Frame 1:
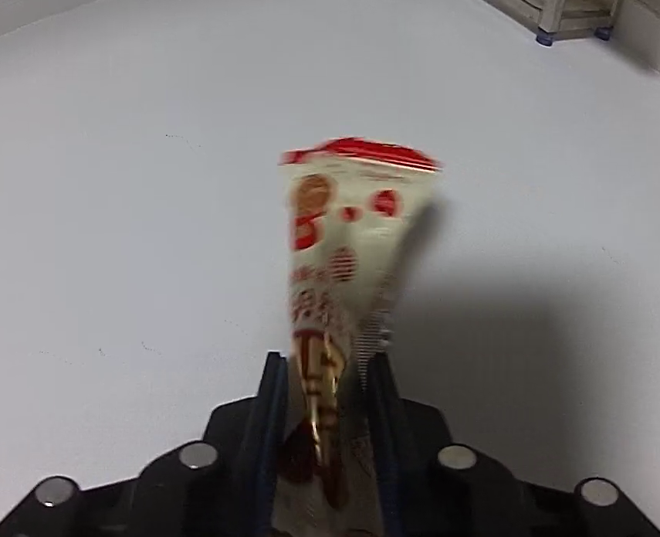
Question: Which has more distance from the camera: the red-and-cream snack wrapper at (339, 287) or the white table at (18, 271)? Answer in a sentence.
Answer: I'd go with the white table.

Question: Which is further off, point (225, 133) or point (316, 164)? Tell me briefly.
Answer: point (225, 133)

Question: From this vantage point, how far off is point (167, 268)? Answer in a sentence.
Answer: It's roughly 15.7 centimeters from the lens.

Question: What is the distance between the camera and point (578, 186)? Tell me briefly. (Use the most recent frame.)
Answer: 18.4 centimeters or so.

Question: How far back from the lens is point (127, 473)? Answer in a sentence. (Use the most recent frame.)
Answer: The depth is 11.5 centimeters.

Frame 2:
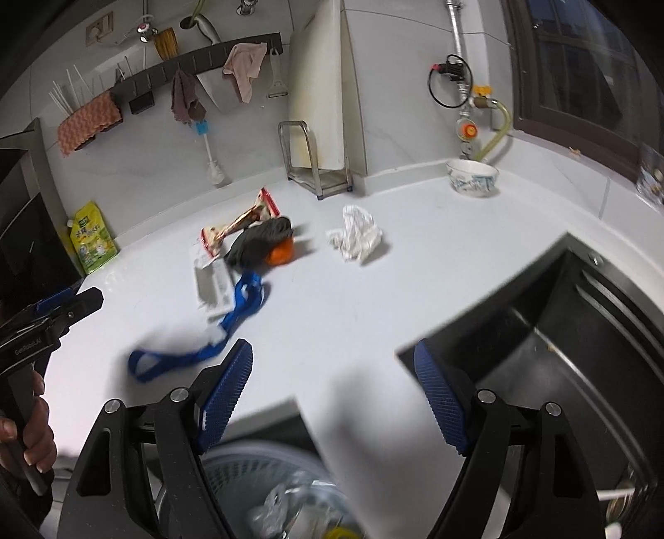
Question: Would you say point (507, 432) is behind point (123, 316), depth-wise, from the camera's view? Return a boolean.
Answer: false

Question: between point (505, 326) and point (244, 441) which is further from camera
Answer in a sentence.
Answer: Point (505, 326) is deeper.

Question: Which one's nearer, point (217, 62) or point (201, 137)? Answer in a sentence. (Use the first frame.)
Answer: The closer one is point (201, 137).

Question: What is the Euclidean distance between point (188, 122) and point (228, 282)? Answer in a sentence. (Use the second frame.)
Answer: They're about 38.3 centimeters apart.

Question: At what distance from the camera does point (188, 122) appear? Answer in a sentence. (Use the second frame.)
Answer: It's roughly 39.5 centimeters from the lens.

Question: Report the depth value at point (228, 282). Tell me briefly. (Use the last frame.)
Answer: Around 31.6 centimeters.

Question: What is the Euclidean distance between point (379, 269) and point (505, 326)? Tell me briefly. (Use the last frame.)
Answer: Approximately 16.6 centimeters.

